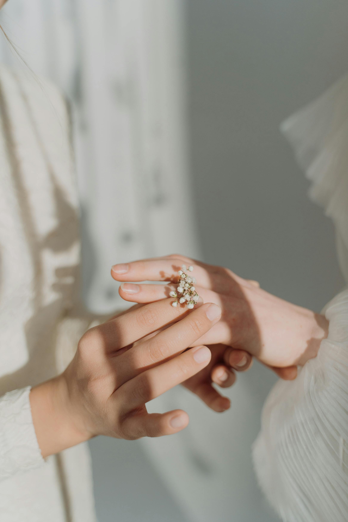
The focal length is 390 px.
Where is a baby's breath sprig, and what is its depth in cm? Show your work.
Location: (185, 288)
Opposite edges: (185, 265), (187, 307)
Span in pixels = √((187 − 185)² + (307 − 265)²) = 42 px
True span ≈ 3.6 cm
Depth = focal length × true span ÷ span in pixels = 390 × 3.6 ÷ 42 = 33.4 cm
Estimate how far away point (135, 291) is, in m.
0.337
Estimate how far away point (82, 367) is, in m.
0.302
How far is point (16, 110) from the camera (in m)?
0.399
